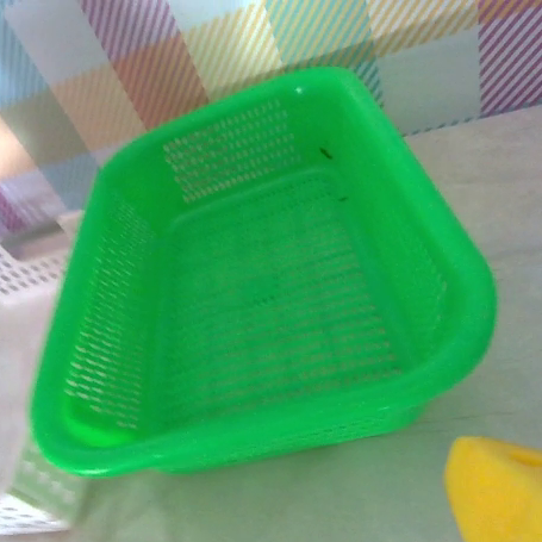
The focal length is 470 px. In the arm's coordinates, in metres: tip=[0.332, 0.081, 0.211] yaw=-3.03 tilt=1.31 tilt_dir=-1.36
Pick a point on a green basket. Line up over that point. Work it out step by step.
Green basket: at (460, 297)
Where the gripper would land: below the picture
Offset right in the picture ≈ 0.087 m
Offset up in the picture ≈ 0.113 m
Picture right, in the arm's axes = (cos(yaw), sin(yaw)) = (cos(-3.03), sin(-3.03)) = (-0.994, -0.111)
Picture up, in the arm's axes = (-sin(yaw), cos(yaw)) = (0.111, -0.994)
Move = offset right × picture right + offset up × picture up = 0.087 × (-0.994, -0.111) + 0.113 × (0.111, -0.994) = (-0.074, -0.122) m
Goal = tip + move = (0.332, 0.081) + (-0.074, -0.122) = (0.258, -0.041) m
Length of the move = √((-0.074)² + (-0.122)²) = 0.143 m
Already lined up (within 0.02 m)? 0.143 ≥ 0.02, so no
